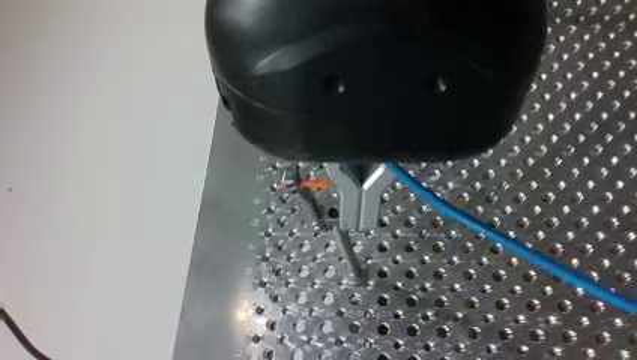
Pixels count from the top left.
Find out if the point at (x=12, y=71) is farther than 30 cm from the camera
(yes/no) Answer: yes
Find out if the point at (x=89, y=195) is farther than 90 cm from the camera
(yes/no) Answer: no
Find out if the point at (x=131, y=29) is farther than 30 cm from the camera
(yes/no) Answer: yes
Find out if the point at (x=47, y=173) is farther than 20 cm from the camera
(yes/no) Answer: yes
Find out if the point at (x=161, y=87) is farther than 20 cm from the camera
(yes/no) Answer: yes
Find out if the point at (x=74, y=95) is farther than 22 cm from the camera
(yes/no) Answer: yes
